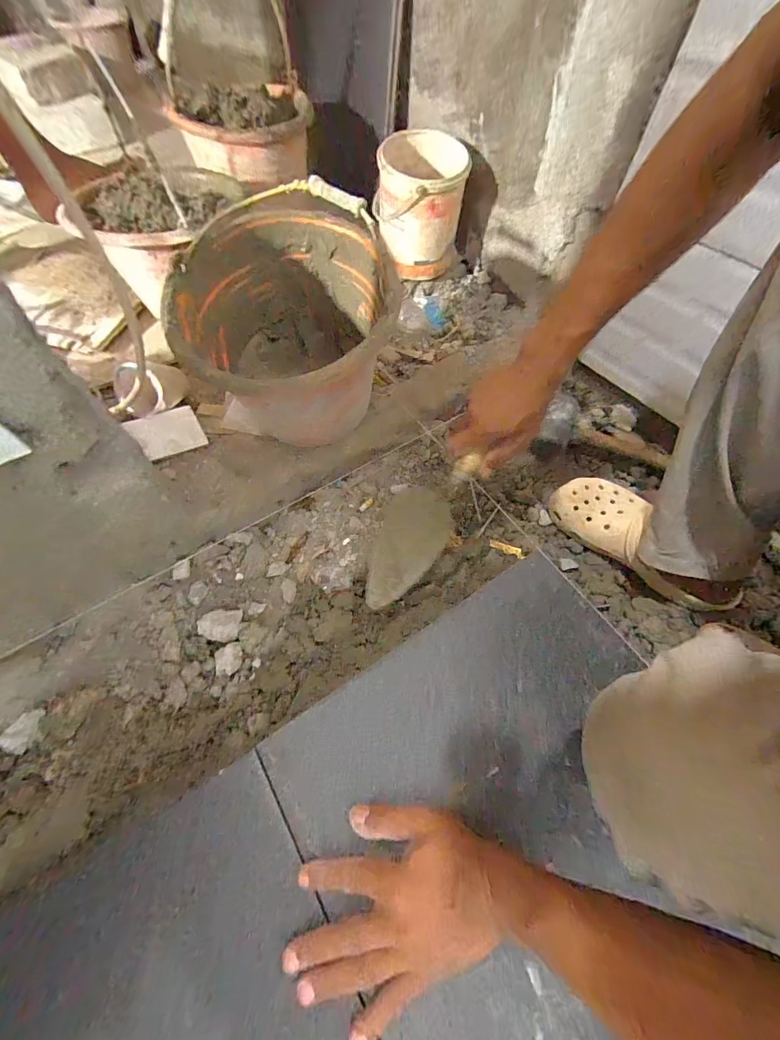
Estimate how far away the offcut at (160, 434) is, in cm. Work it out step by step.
Edge pixels: (130, 436), (196, 416)
Actual span ~ 10.3 cm
Apparent span = sqrt((196 - 130)**2 + (436 - 416)**2) = 69 px
Focal length ~ 370 px
Depth = focal length * actual span / apparent span = 370 * 10.3 / 69 = 55.2 cm
